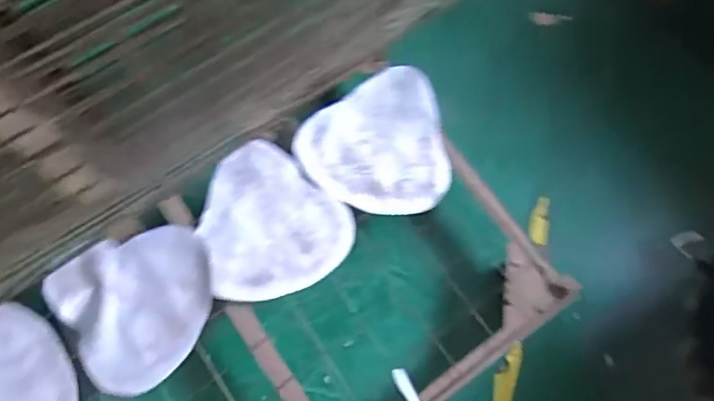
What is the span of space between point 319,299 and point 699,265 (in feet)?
2.849

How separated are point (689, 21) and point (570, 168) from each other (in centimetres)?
51.5

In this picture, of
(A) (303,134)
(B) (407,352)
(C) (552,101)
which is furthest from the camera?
(C) (552,101)

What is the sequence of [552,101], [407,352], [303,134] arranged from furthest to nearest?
[552,101] > [303,134] > [407,352]

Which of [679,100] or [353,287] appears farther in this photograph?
[679,100]

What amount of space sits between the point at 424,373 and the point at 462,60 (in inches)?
32.87

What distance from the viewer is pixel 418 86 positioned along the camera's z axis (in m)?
1.296

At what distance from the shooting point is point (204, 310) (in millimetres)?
1154

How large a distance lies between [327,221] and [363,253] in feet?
0.358

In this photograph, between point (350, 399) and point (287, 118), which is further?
point (287, 118)

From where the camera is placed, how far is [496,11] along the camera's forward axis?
1.426m

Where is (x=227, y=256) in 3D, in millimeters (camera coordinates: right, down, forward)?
(-271, 117, 1165)

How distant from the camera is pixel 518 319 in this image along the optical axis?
3.701 feet

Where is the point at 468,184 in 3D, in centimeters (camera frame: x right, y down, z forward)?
(25.3, -3.7, 126.4)

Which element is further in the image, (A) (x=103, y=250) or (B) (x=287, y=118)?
(B) (x=287, y=118)

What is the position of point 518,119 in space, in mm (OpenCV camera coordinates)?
(431, -216, 1489)

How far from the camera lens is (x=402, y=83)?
1295 mm

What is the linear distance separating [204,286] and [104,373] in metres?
0.254

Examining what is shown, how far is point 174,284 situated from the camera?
1.161 metres

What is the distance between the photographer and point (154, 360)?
1.128m

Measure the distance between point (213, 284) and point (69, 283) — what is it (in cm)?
30.1

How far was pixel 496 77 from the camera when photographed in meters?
1.475

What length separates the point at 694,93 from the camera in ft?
4.936
